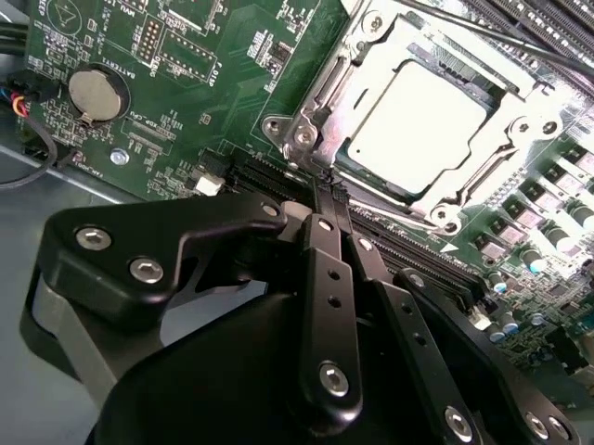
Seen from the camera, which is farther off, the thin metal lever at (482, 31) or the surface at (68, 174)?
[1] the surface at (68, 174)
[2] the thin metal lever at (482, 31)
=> [1] the surface at (68, 174)
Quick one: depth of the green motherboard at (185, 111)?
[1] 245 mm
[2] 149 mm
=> [2] 149 mm
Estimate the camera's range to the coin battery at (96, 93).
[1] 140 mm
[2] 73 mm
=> [1] 140 mm
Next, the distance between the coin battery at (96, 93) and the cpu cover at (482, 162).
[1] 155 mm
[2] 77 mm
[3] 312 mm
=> [1] 155 mm
